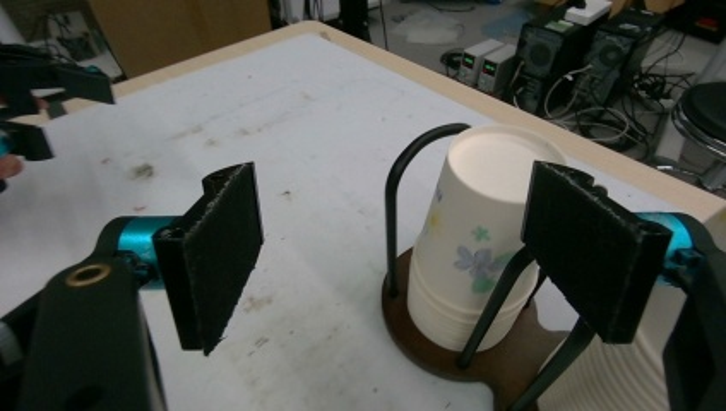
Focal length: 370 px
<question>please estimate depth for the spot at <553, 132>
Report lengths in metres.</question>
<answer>around 0.437m</answer>
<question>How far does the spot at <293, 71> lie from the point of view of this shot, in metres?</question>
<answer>around 0.526m</answer>
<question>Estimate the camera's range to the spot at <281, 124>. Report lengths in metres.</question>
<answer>around 0.436m</answer>
